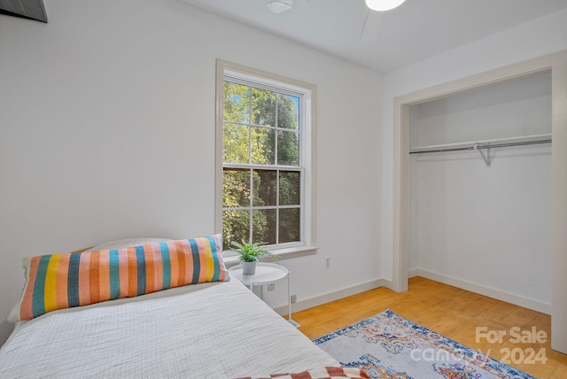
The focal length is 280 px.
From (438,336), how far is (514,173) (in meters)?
1.99

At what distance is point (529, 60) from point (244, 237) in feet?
9.54

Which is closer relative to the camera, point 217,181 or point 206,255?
point 206,255

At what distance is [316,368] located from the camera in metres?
0.93

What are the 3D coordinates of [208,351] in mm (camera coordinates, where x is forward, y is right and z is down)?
(1050, -282, 611)

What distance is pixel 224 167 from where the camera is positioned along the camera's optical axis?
2.47 meters

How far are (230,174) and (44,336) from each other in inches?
64.6

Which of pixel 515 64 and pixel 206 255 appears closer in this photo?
pixel 206 255

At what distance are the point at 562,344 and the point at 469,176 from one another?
1846mm

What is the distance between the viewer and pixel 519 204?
299 centimetres

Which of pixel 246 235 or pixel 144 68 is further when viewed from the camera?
pixel 246 235

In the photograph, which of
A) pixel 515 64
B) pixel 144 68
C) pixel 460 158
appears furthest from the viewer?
pixel 460 158

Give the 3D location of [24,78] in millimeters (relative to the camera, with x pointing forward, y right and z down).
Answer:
(1674, -1554, -667)

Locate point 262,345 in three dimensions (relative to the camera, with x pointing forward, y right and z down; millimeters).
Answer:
(1083, -81, 607)

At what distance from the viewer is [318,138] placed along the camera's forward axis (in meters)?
2.95

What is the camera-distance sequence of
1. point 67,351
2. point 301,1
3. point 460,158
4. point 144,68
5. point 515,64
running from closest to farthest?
point 67,351, point 301,1, point 144,68, point 515,64, point 460,158

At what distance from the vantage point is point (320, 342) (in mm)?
2262

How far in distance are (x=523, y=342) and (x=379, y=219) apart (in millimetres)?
1705

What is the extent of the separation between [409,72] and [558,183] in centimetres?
185

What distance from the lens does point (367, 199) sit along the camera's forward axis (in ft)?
11.2

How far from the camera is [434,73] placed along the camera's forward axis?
3.05m

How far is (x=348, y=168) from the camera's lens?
10.5 feet

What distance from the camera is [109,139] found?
6.28ft
